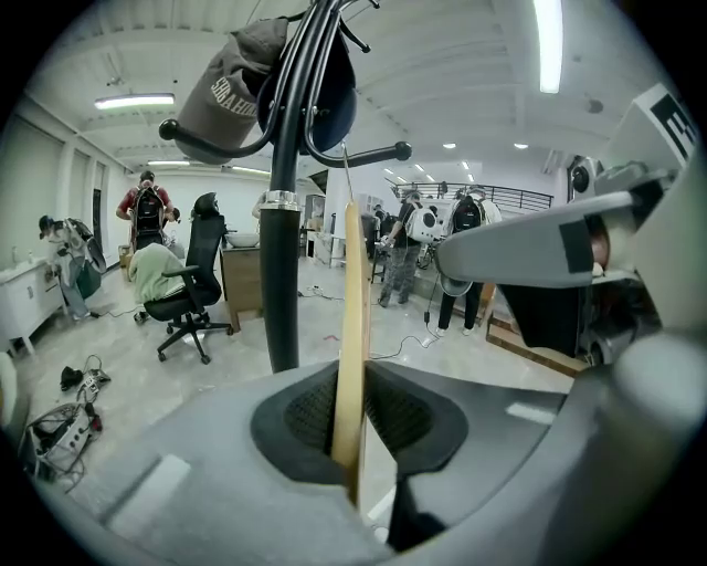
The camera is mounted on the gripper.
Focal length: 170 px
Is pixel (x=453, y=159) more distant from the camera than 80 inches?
yes
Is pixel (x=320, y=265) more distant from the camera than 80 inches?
yes
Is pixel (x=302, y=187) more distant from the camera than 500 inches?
no
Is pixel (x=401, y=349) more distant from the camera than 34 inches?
yes
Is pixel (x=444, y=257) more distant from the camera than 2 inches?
yes
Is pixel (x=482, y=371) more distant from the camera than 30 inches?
yes
